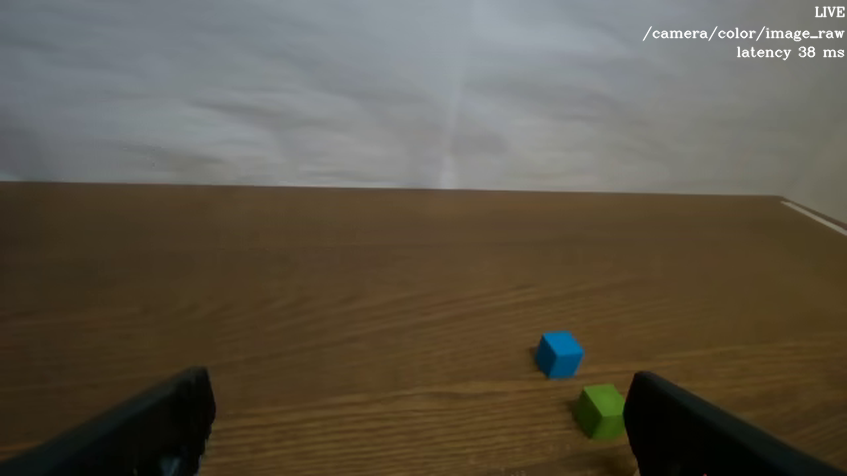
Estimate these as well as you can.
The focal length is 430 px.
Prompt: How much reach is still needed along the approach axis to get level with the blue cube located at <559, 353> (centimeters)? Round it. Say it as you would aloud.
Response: Twenty-one centimetres

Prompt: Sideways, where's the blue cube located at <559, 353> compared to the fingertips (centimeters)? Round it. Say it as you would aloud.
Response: Right: eleven centimetres

